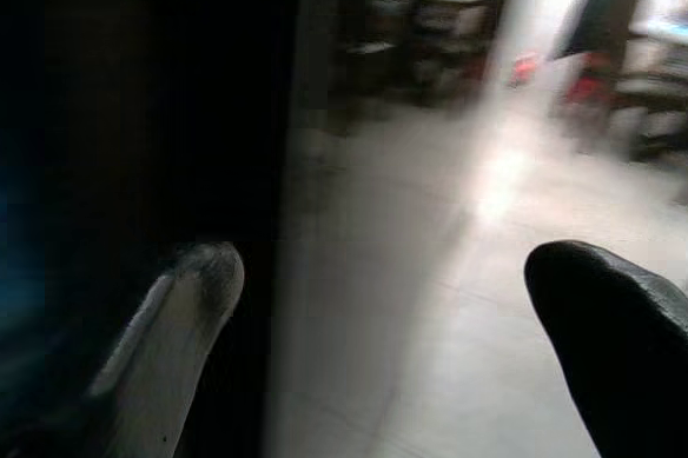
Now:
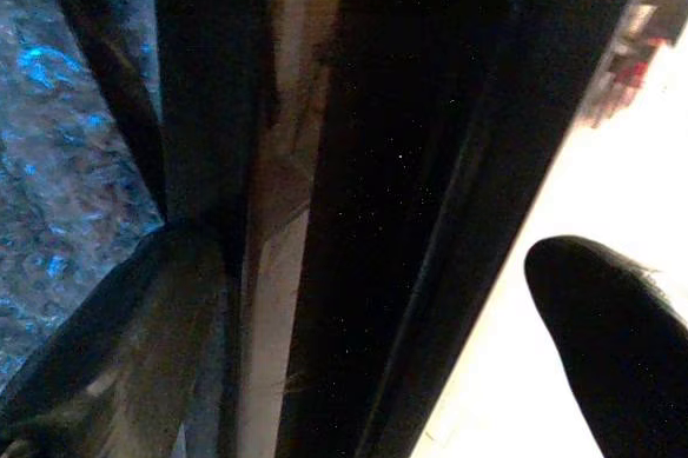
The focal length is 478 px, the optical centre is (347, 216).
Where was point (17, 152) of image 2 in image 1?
out of view
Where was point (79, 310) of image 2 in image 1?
on the gripper
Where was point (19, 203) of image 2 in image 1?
out of view
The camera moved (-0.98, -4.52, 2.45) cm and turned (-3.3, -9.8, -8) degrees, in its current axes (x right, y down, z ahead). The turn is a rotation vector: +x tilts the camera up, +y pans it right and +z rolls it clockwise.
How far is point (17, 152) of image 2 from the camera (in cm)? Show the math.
In image 1: out of view, so can't triangulate
Depth ≈ 10.1 cm
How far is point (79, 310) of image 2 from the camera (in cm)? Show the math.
In image 1: it moves with the camera, so can't triangulate
Depth ≈ 6.5 cm
